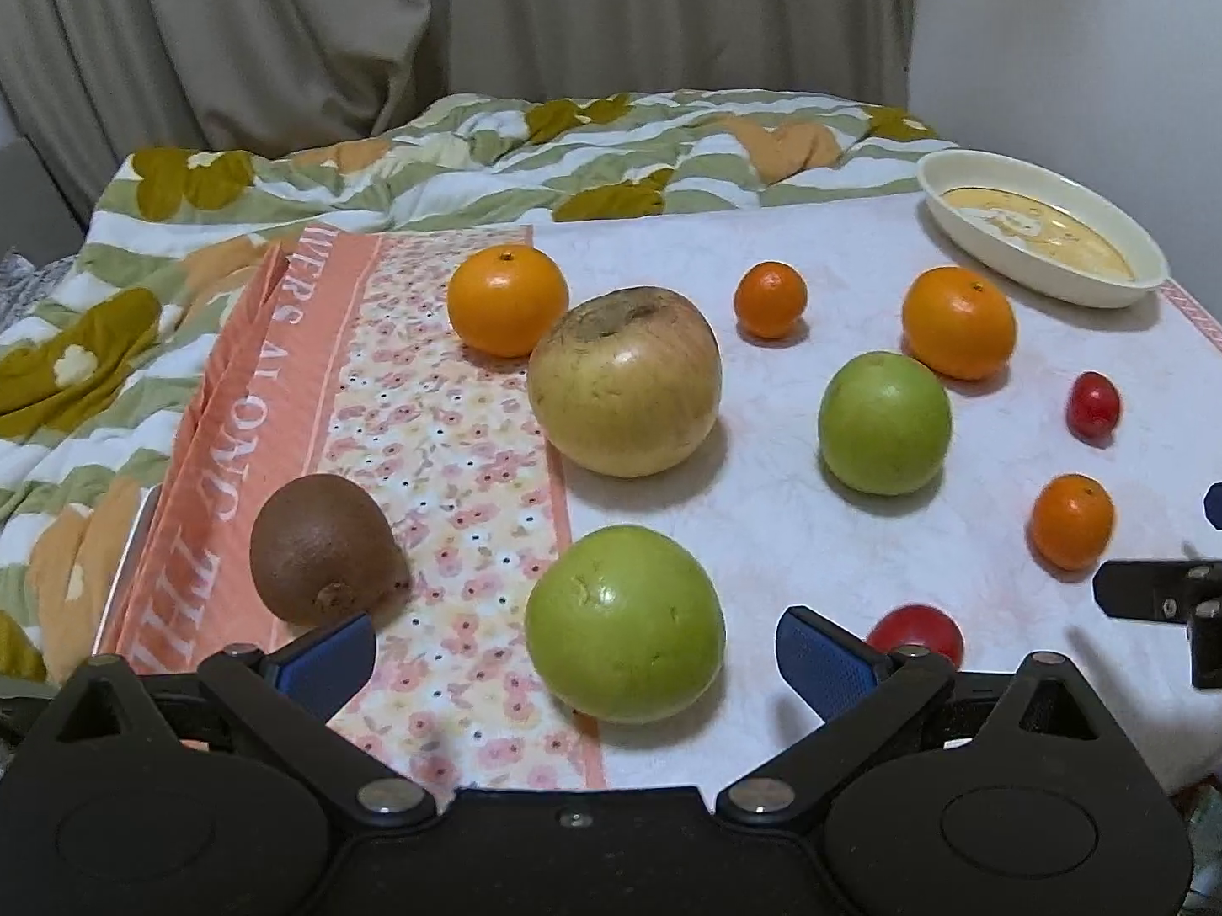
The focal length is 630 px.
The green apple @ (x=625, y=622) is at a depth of 15.3 cm.
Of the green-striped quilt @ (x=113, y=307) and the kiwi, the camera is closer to the kiwi.
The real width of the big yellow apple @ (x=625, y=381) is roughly 6.9 cm.
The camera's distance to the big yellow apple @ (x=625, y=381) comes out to 20.3 cm.
